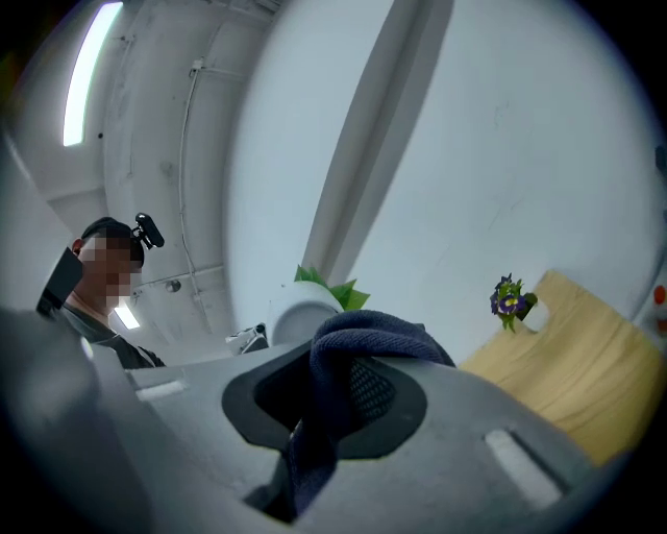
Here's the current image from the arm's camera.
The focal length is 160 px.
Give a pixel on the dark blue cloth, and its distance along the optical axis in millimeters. (360,354), 79 mm
